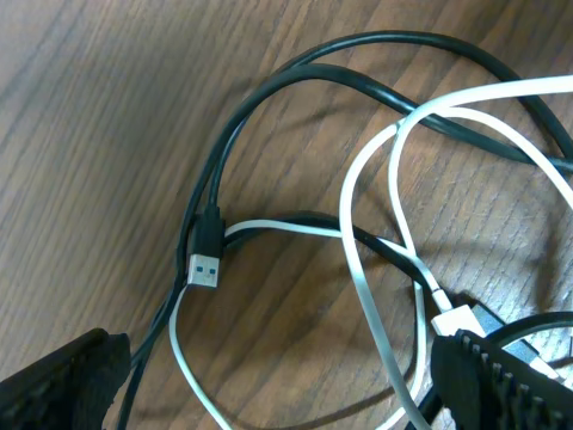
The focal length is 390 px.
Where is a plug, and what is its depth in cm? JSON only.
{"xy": [209, 226], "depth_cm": 16.4}
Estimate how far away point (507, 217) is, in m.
0.15
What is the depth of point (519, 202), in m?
0.14
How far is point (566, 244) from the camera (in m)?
0.14
